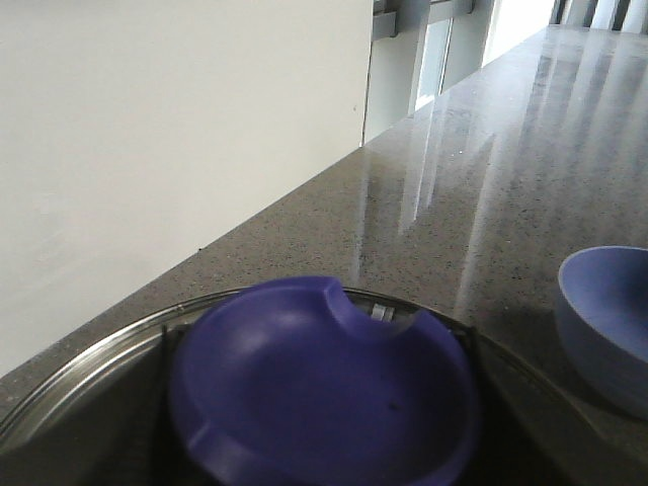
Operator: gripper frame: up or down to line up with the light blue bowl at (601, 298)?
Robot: down
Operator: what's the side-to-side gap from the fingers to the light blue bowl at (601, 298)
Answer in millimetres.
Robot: right: 219 millimetres
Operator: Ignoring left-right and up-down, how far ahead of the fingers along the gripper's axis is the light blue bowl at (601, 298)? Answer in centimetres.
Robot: 24.5 centimetres
